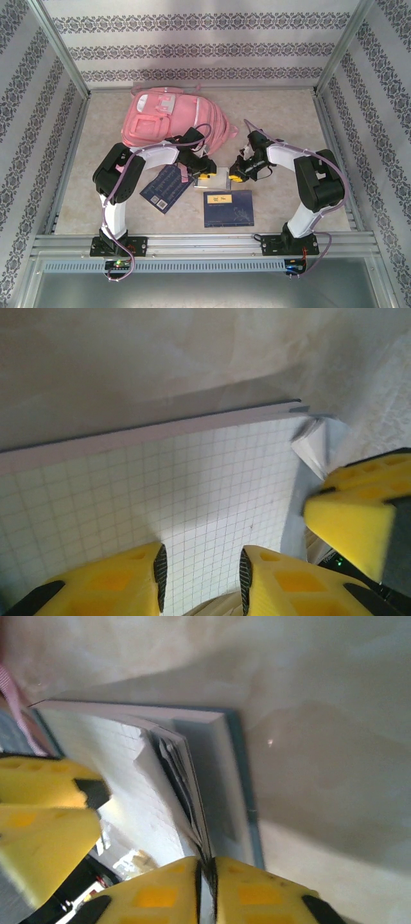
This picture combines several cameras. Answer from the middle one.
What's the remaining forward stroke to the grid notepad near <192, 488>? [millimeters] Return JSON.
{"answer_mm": 22}

